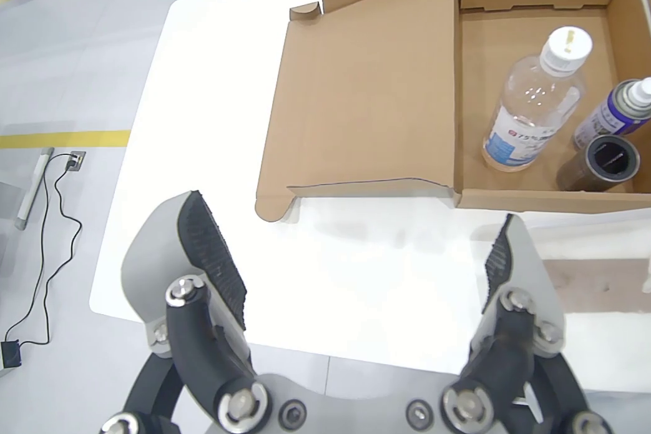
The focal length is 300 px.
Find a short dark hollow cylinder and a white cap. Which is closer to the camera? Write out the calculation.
Short dark hollow cylinder: pixel (607, 161), depth ≈ 29.7 cm
White cap: pixel (568, 44), depth ≈ 20.2 cm
Compare the depths: 20.2 < 29.7
Answer: white cap
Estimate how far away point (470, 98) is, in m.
0.403
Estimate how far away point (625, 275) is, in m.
0.319
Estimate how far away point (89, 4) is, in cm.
197.5
